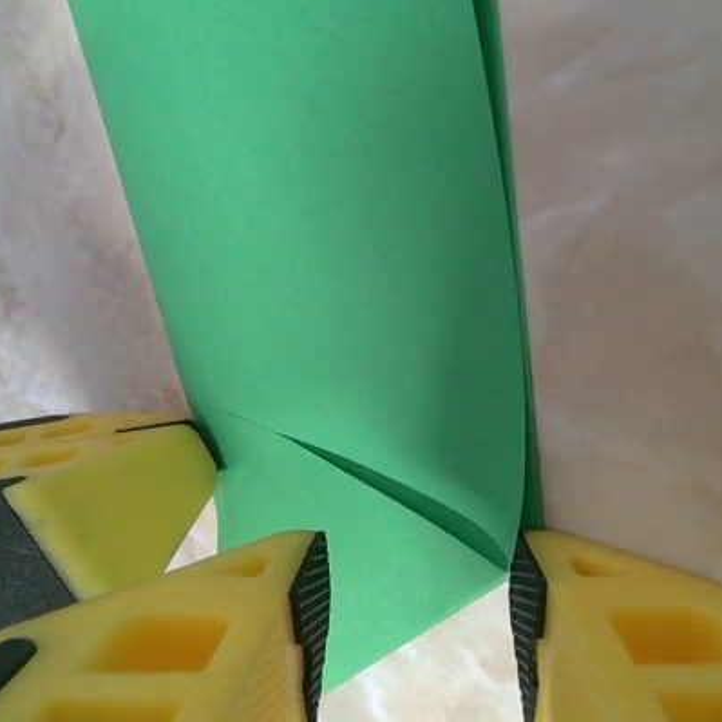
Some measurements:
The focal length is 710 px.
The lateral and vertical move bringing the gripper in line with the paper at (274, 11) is 2.0 centimeters left and 6.5 centimeters up.
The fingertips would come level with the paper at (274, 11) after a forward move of 3.5 centimeters.
